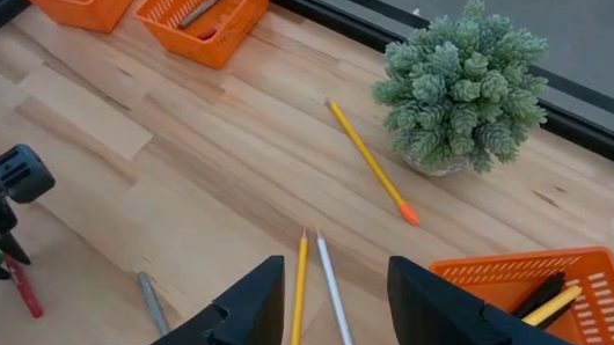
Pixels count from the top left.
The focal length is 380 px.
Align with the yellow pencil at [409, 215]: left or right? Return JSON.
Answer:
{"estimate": "right"}
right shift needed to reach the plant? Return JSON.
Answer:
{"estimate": true}
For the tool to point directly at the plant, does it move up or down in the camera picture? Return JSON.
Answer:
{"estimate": "up"}
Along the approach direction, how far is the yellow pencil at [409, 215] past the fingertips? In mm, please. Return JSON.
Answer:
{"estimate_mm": 257}
